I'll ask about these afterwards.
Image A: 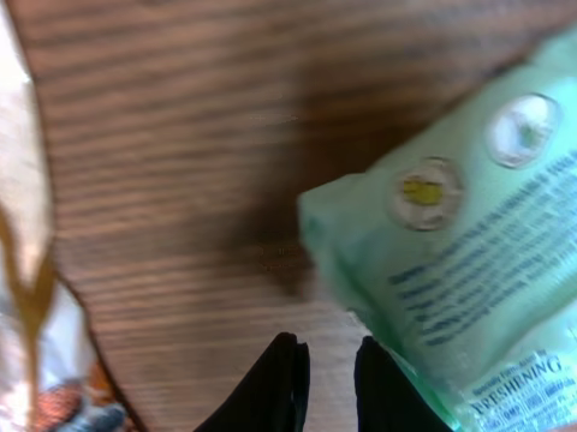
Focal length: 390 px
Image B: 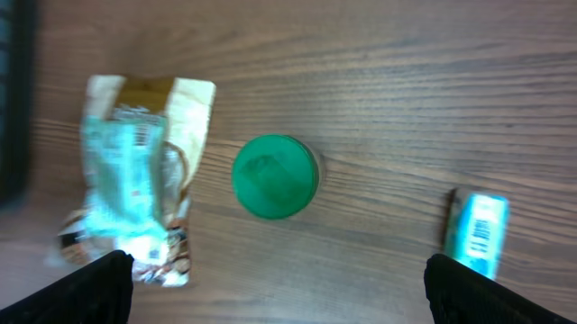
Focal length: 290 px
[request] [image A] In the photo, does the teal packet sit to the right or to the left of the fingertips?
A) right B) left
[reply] A)
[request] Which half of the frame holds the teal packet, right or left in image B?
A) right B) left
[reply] A)
